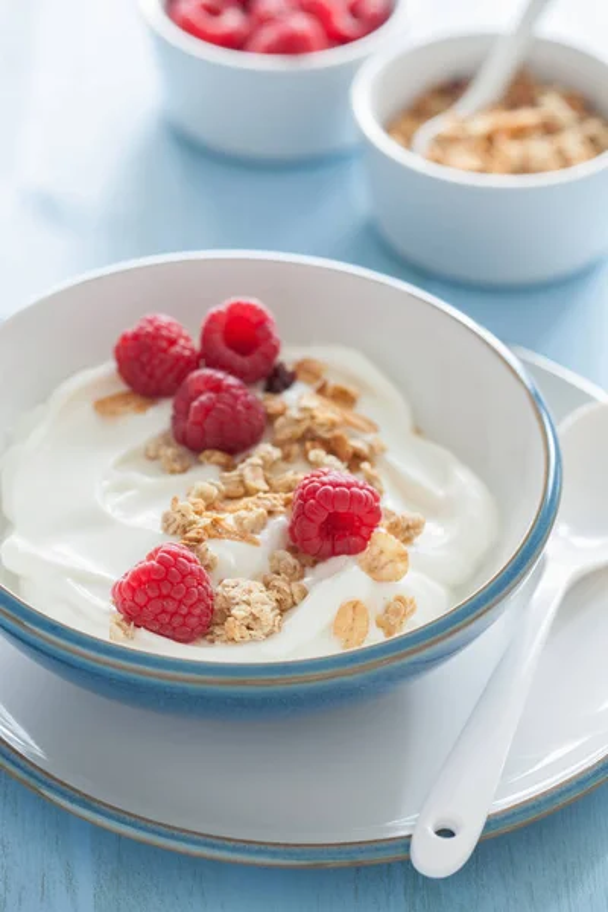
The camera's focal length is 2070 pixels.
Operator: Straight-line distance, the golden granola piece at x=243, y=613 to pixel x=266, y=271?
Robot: approx. 13.3cm
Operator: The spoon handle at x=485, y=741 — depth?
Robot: approx. 45.0cm
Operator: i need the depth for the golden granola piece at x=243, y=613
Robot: approx. 46.2cm
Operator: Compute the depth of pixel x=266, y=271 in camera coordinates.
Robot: approx. 56.4cm
